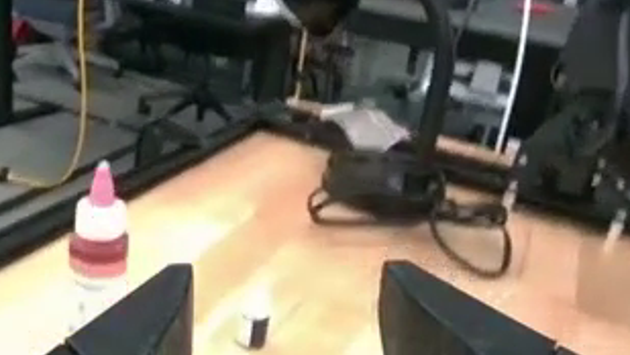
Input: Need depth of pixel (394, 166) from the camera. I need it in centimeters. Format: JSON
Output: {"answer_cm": 69.7}
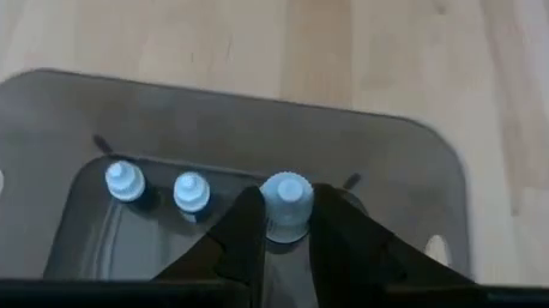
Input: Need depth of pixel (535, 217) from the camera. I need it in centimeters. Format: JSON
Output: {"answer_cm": 24.7}
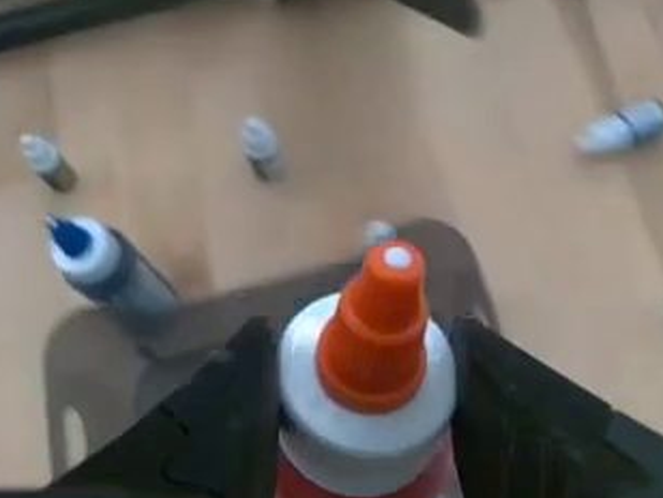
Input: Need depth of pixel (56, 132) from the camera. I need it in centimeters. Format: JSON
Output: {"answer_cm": 45.2}
